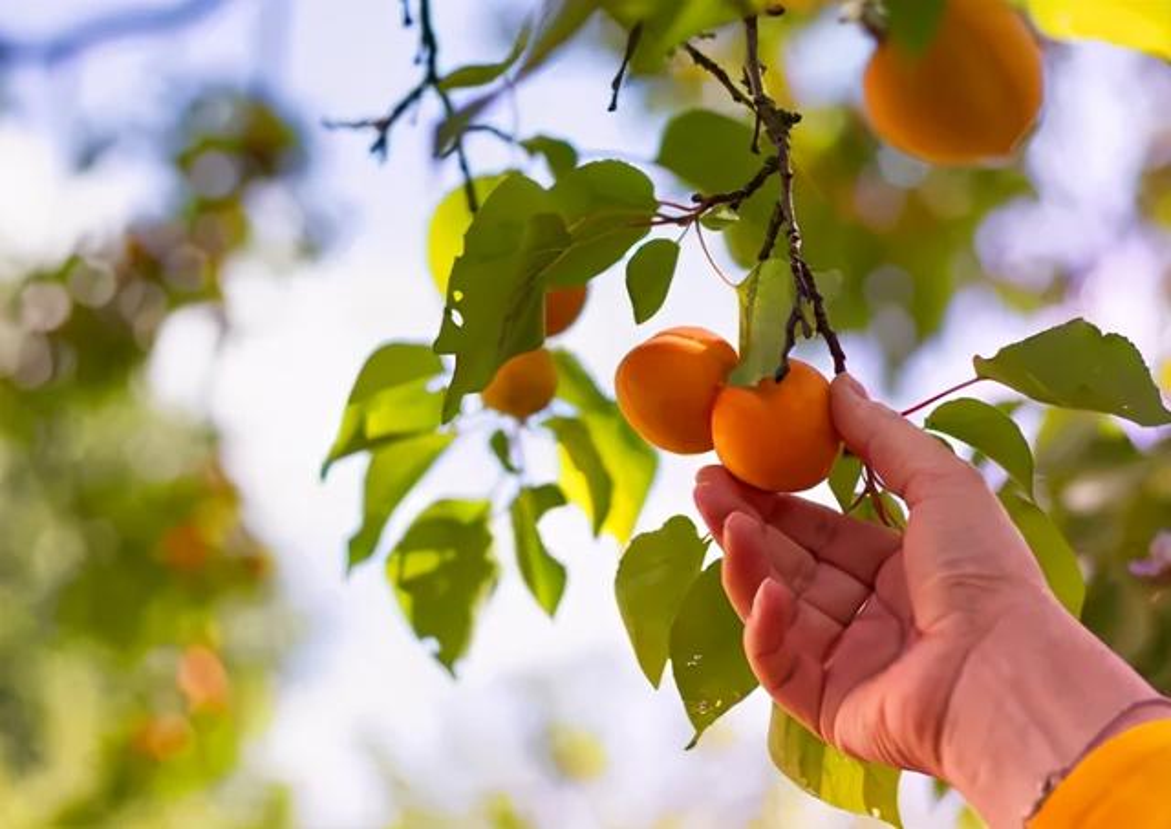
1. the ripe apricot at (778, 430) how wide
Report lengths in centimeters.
4.3 cm
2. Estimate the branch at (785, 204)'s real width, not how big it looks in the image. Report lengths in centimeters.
0.8 cm
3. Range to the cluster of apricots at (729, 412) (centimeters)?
77.2 cm
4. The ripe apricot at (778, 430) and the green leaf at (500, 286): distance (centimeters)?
11.6 cm
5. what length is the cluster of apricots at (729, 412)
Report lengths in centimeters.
8.7 cm
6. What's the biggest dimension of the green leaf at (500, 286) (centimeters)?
9.4 cm
